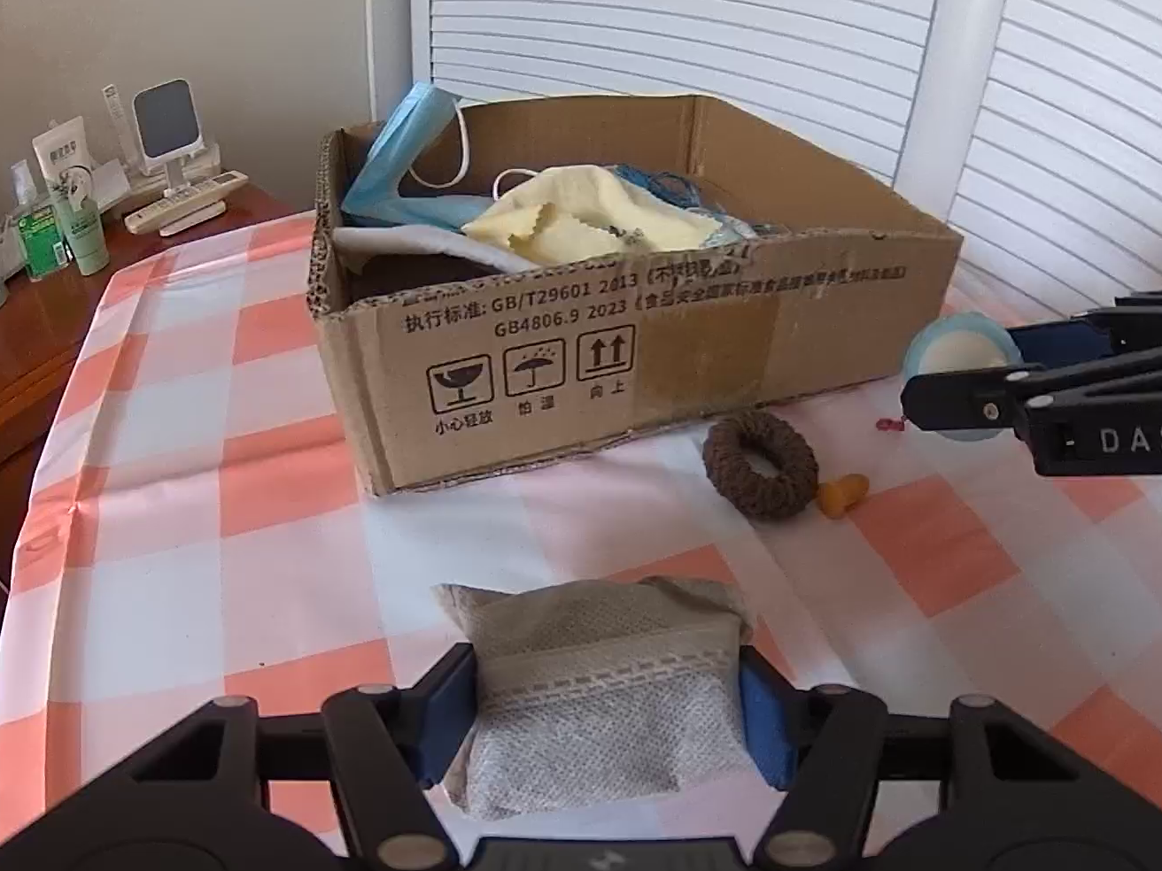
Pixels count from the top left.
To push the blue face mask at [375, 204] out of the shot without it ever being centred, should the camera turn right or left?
Right
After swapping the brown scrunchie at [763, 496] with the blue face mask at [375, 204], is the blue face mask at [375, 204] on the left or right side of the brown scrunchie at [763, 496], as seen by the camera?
Right
